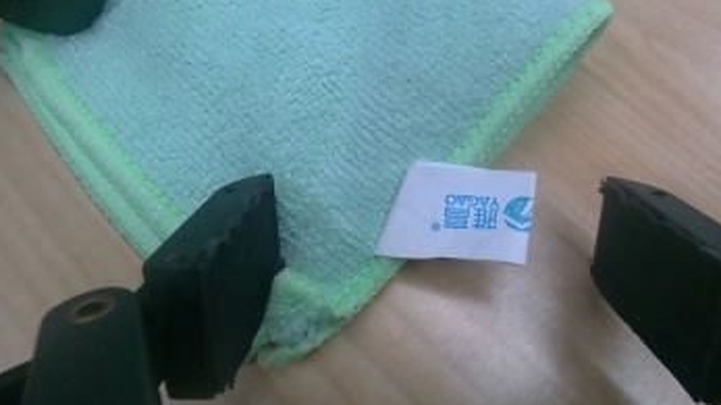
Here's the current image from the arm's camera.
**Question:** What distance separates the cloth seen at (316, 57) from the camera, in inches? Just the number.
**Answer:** 4.1

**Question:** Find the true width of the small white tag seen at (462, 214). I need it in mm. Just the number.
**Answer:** 27

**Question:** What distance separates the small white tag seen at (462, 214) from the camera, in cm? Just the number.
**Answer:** 9.7

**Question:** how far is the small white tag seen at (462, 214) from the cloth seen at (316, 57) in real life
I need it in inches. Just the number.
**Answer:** 1.9

